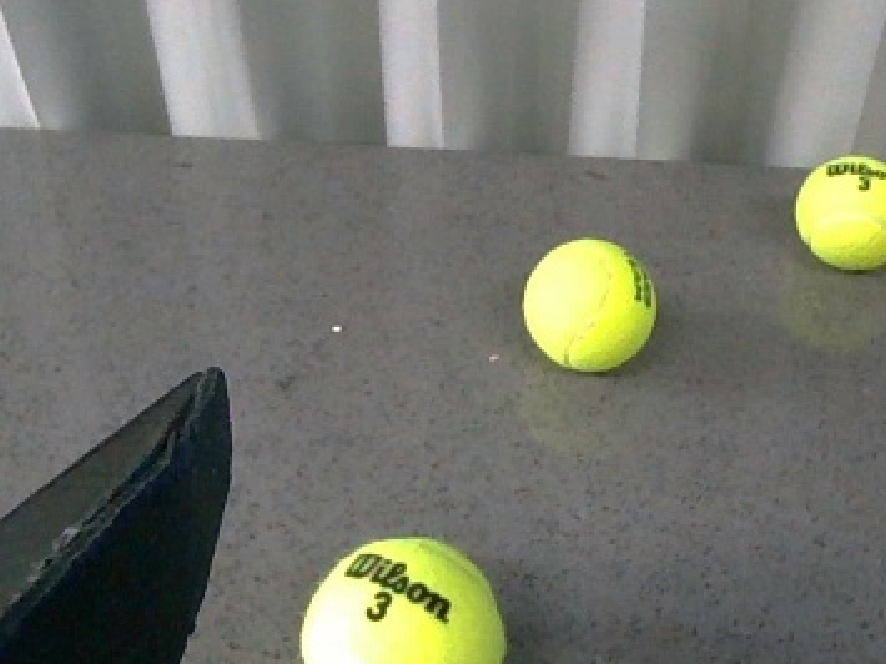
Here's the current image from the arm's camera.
gap fingertips the ball at [403, 632]: 0.25 m
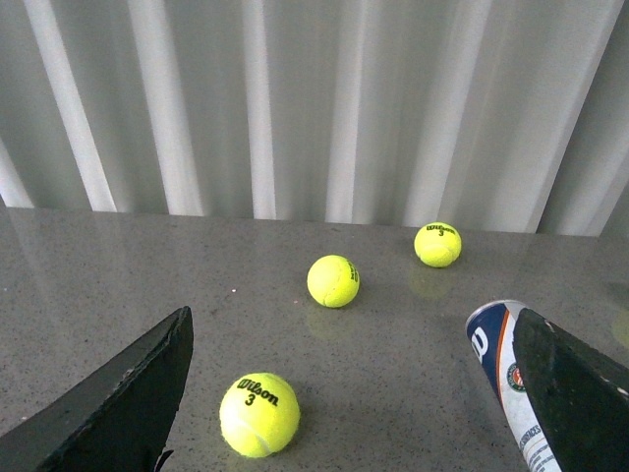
gap fingertips the ball at [258, 415]: 0.25 m
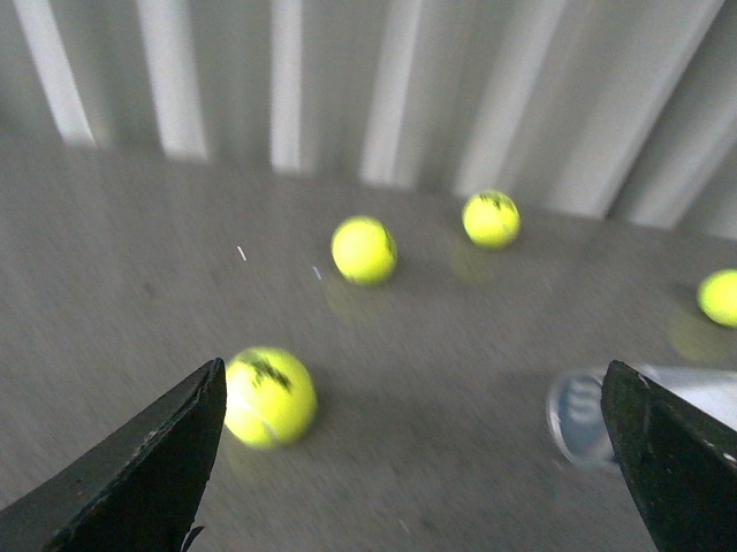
gap fingertips the ball at [272, 399]: 0.22 m
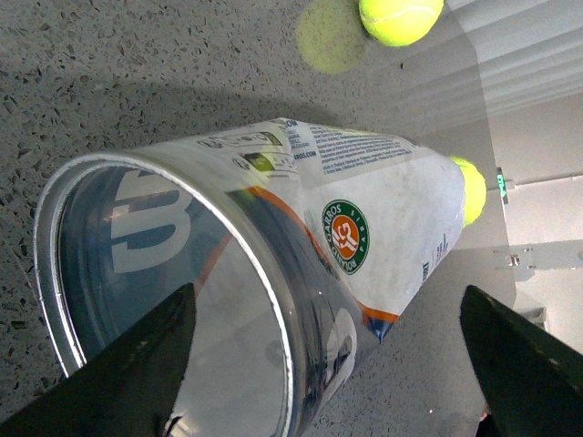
gap fingertips the ball at [397, 23]: 0.27 m
